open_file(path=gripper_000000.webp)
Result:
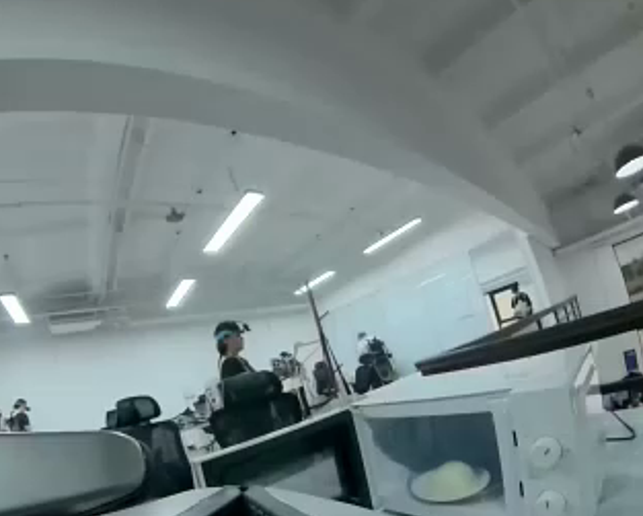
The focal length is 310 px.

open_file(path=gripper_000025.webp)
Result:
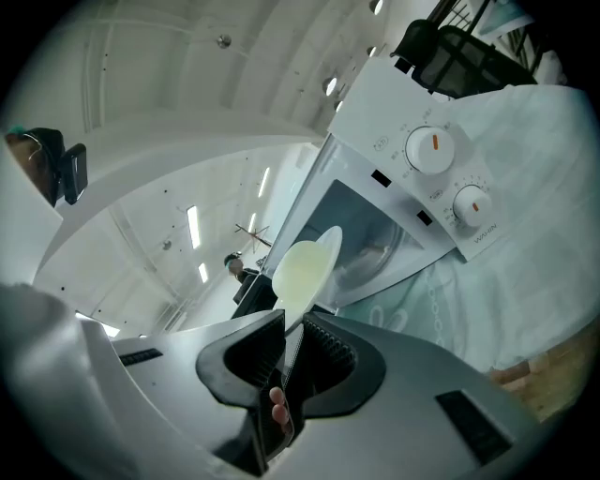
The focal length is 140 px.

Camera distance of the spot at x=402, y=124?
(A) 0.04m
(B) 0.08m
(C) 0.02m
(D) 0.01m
B

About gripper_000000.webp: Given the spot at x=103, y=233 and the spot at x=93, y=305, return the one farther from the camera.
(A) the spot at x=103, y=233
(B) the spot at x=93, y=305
B

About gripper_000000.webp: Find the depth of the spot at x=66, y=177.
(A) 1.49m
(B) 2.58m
B

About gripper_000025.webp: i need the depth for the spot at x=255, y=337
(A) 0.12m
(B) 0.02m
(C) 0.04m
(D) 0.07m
D

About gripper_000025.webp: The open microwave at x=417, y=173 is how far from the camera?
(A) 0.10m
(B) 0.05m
A

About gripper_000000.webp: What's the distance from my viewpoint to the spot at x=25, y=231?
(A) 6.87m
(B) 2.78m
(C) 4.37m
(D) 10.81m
B

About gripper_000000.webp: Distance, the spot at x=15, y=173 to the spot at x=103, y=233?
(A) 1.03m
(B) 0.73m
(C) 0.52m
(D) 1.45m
D

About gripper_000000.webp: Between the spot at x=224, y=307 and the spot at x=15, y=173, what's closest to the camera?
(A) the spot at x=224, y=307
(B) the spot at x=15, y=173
B

